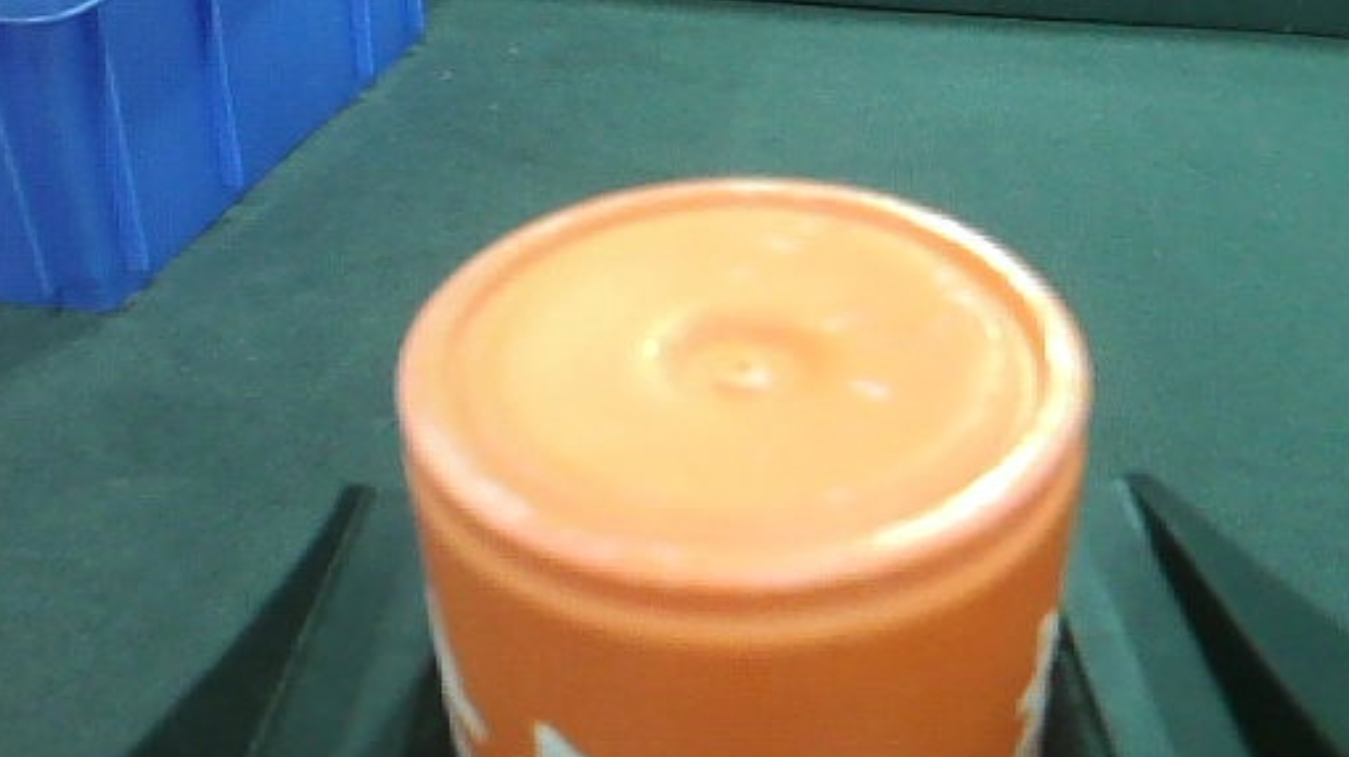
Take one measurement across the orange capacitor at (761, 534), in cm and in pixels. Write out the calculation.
Actual size ≈ 4.2 cm
Edge pixels: (419, 534), (1069, 534)
Size in the image = 1069 − 419 = 650 px
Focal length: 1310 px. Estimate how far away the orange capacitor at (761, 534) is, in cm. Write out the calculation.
Distance = focal length × actual size / size in the image = 1310 × 4.2 / 650 = 8.5 cm
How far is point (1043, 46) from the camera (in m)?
1.068
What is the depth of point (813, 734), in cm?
7.8
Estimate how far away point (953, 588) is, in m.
0.079
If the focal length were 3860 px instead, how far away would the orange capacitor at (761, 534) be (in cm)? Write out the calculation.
Distance = focal length × actual size / size in the image = 3860 × 4.2 / 650 = 24.9 cm
